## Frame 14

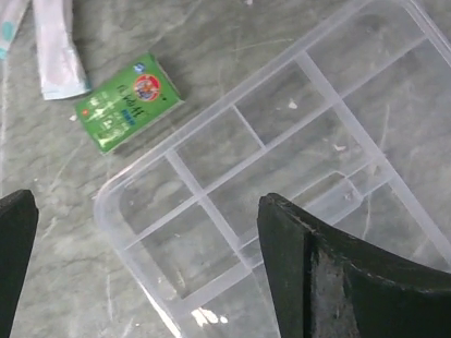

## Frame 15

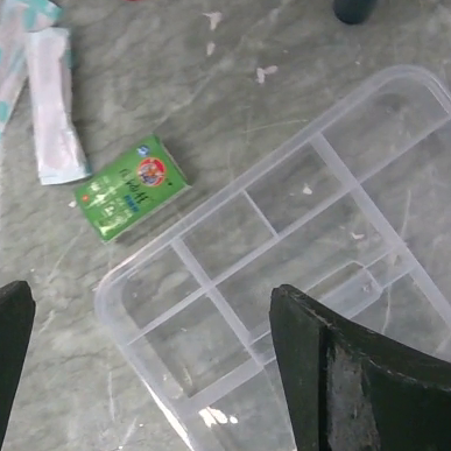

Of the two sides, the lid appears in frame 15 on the right.
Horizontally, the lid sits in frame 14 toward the right.
